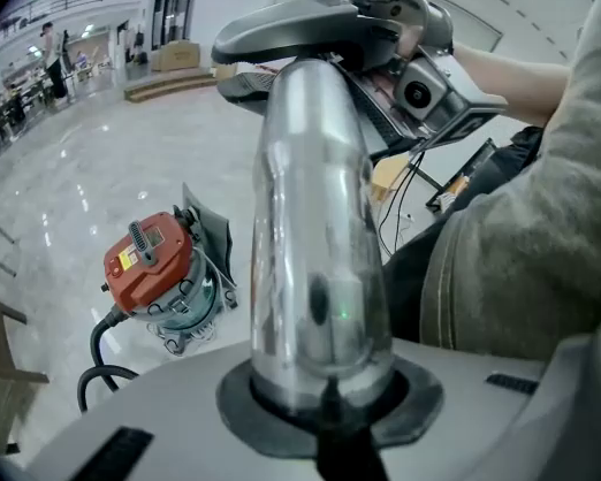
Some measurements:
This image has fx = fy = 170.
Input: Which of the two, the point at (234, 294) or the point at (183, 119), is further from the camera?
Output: Probably the point at (183, 119).
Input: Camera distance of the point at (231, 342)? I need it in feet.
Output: Maybe 2.1 ft.
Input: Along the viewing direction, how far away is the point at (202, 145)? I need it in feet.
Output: That's 4.6 ft.
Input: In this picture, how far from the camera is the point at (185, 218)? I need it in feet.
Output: That's 1.7 ft.
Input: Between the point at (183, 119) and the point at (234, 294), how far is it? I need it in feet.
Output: Looks like 7.3 ft.
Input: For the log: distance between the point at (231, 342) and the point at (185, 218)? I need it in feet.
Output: Approximately 1.7 ft.
